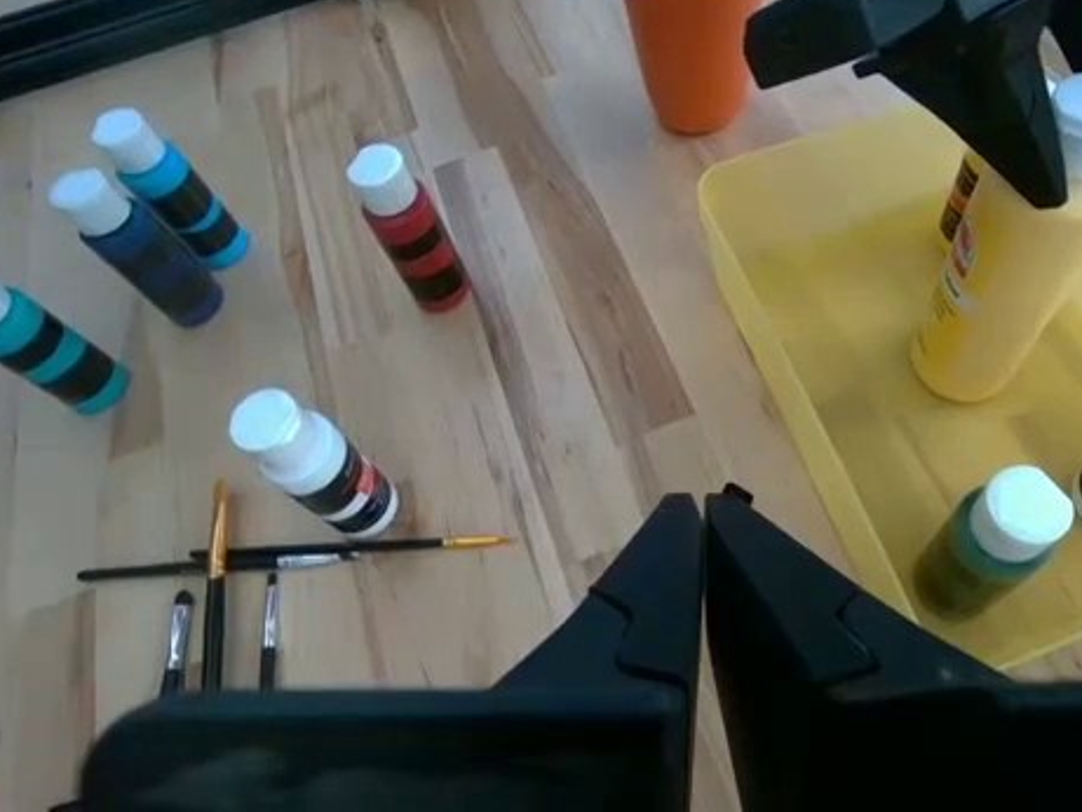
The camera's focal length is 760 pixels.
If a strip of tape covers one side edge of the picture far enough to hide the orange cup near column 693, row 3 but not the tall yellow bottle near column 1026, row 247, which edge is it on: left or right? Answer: Left.
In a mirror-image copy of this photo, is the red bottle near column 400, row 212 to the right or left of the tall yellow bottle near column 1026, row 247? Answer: Right.
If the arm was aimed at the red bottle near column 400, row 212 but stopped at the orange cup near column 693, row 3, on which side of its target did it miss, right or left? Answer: Right.
